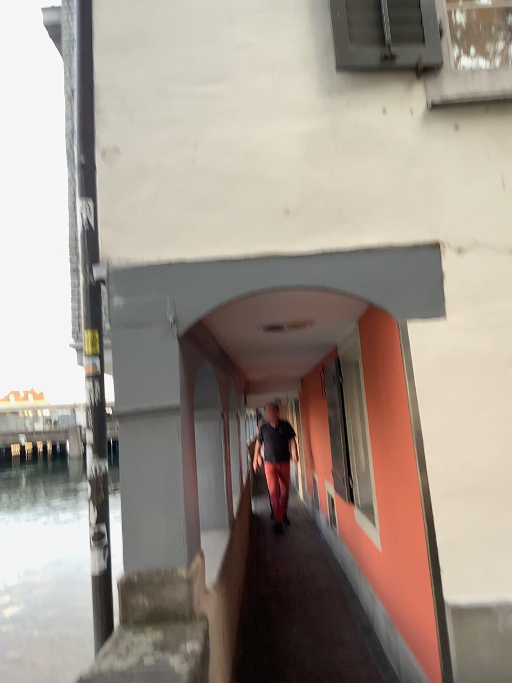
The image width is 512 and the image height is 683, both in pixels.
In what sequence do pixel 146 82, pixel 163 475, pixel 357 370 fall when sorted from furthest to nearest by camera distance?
pixel 357 370
pixel 146 82
pixel 163 475

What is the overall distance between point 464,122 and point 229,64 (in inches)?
48.1

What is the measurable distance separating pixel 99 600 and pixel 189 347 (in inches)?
52.5

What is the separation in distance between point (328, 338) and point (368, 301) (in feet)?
6.48

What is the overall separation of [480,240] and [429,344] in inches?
22.4

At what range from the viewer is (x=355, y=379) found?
4.75 metres

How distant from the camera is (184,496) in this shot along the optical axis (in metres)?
2.71

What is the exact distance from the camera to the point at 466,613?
8.27 feet

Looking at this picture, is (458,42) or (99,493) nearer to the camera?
(99,493)

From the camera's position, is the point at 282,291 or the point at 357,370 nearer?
the point at 282,291

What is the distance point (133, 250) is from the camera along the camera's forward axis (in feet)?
9.27

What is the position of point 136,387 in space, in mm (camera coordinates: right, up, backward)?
(-583, -228, -2742)

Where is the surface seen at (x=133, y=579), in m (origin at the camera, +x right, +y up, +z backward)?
(-0.57, -1.10, -2.62)

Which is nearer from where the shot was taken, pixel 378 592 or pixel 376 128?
pixel 376 128

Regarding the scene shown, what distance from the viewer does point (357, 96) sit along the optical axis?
287 cm

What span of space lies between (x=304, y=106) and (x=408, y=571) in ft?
8.12

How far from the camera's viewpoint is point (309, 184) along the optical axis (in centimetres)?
284

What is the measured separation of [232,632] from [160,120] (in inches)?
113

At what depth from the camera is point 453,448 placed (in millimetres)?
2637

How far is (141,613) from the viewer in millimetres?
2500

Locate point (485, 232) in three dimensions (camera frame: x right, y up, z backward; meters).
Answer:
(1.11, 0.52, -2.77)

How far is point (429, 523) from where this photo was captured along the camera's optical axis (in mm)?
2596

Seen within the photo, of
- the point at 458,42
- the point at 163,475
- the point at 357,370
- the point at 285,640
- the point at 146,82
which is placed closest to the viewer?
the point at 163,475
